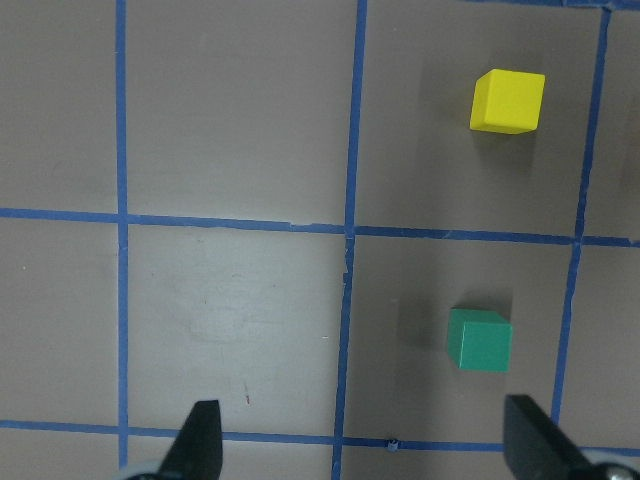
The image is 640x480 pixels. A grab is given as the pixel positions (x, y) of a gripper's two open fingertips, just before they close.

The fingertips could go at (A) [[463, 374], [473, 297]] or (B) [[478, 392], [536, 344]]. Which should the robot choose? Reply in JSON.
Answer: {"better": "A", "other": "slips"}

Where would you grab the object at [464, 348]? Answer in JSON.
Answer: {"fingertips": [[448, 362], [504, 311]]}

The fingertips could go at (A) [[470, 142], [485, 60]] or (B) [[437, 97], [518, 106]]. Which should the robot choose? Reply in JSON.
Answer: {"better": "A", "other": "finger_hits_object"}

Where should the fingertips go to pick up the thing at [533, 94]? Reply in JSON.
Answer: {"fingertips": [[491, 145], [514, 64]]}

